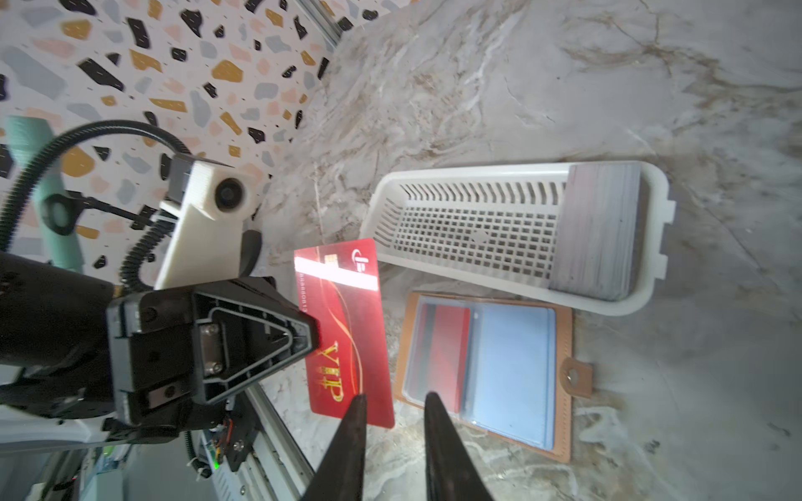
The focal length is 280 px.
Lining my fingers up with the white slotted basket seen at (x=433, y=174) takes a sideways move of 0.04 meters right.
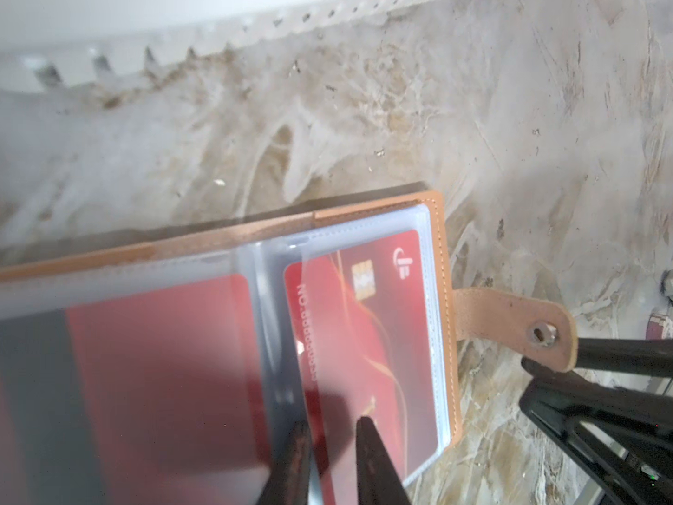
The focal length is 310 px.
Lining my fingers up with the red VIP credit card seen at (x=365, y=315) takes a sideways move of 0.01 meters right.
